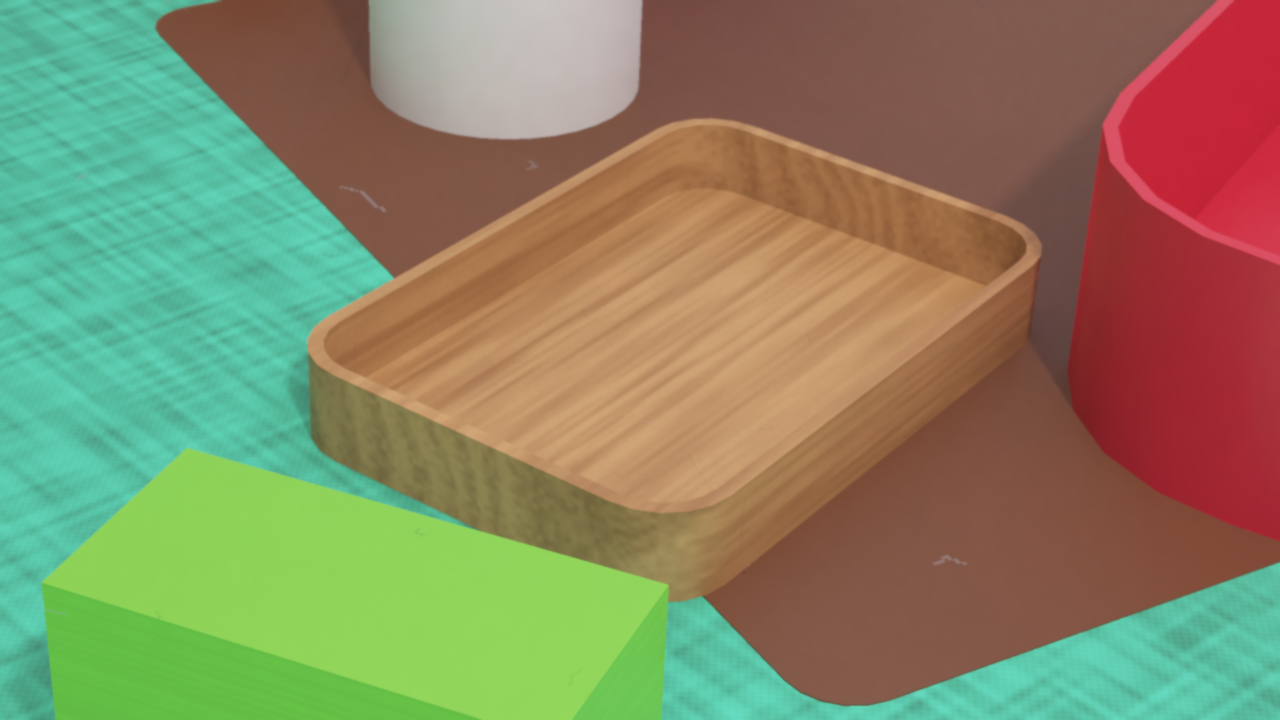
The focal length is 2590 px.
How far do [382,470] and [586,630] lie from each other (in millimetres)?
110

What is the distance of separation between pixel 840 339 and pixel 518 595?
0.152 m

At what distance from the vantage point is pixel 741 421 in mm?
456

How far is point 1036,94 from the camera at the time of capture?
583 millimetres

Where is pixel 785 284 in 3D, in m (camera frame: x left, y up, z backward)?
(-0.028, 0.015, -0.498)

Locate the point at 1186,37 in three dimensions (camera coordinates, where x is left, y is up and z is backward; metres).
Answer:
(-0.103, 0.061, -0.488)

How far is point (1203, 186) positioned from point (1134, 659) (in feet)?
0.490

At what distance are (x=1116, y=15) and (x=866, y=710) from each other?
0.911 ft

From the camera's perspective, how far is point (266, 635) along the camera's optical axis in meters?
0.334

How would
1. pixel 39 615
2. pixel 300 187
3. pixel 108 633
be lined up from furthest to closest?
pixel 300 187, pixel 39 615, pixel 108 633

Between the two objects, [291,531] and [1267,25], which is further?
[1267,25]

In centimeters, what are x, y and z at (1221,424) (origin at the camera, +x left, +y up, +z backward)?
(-9.7, -1.1, -43.3)

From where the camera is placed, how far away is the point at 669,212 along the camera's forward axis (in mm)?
522

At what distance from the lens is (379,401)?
43.2cm

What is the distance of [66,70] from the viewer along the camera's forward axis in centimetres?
57.5

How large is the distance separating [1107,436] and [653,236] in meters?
0.105

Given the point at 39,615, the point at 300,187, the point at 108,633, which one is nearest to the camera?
the point at 108,633

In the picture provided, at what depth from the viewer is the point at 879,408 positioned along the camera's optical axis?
17.51 inches

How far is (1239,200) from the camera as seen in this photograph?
53.5 cm

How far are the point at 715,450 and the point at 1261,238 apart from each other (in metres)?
0.140

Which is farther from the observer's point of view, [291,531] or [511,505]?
[511,505]

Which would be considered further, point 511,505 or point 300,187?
point 300,187

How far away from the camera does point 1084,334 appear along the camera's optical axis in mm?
460
